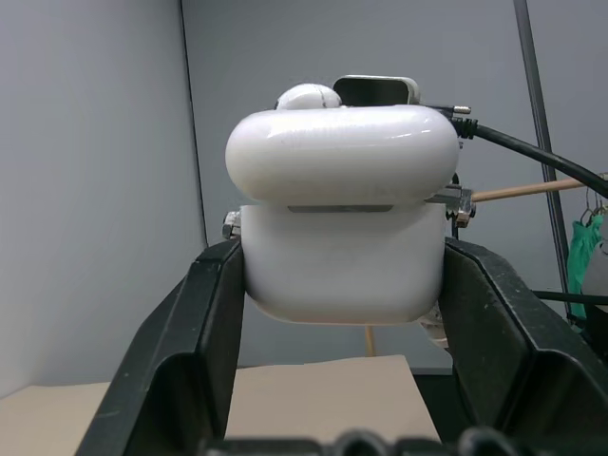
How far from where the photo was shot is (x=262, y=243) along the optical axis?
0.091 metres

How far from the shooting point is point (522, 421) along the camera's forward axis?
6.4cm

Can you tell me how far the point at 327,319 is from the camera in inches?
3.55

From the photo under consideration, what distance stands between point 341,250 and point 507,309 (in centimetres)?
3.7

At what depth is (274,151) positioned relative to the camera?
75mm

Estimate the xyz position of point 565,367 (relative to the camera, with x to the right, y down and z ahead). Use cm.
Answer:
(4.1, 2.2, 5.8)

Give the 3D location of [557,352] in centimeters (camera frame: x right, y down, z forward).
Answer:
(4.0, 2.0, 5.8)

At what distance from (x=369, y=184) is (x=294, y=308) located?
35 mm

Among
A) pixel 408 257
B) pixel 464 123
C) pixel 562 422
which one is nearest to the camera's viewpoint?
pixel 562 422

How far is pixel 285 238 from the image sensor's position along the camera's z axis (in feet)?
0.293

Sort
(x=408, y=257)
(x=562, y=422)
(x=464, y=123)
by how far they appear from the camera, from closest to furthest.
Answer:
(x=562, y=422)
(x=408, y=257)
(x=464, y=123)

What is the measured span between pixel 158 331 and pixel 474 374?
0.200 feet

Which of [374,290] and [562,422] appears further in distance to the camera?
[374,290]

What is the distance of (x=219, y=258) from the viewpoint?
84 millimetres

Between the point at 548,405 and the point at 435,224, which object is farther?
the point at 435,224

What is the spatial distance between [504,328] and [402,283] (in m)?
0.025

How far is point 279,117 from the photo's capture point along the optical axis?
0.255 ft

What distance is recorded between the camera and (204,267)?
80mm

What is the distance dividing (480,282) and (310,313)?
0.039m

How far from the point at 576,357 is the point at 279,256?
0.060 meters

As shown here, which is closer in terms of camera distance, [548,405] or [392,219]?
[548,405]

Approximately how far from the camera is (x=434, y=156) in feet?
0.241

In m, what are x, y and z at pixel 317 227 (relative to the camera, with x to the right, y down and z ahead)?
(0.003, 0.000, 0.088)
